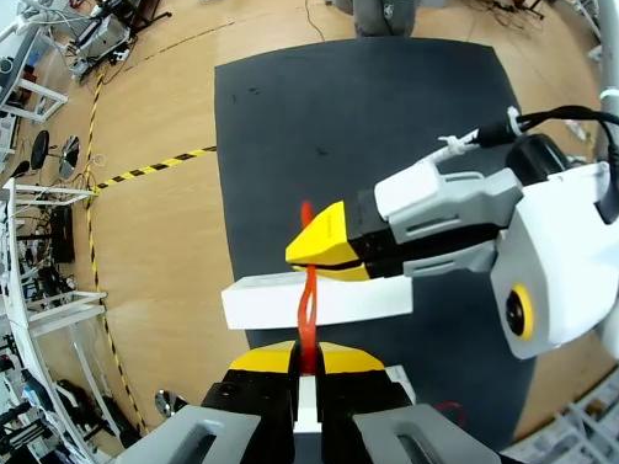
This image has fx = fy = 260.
Prompt: how far away is point (150, 110) from the camera in this shot
Response: 1.31 meters

Prompt: Guess how far point (108, 206) is from the lens.
Response: 1.36 meters

Prompt: Order point (347, 369) and point (118, 172) by distance to the camera: which is closest?
Response: point (347, 369)

Prompt: What is the depth value of point (211, 304)?
Response: 1.31 meters

Prompt: How much distance lies between point (249, 267) and point (211, 304), point to point?
Response: 0.99 meters

Prompt: How much distance separates the camera from point (180, 181)?
Response: 1.30 meters

Prompt: How far back from the lens is point (249, 267)?
Response: 0.48 meters

Prompt: how far point (180, 181) from point (118, 172)
Response: 0.55 meters

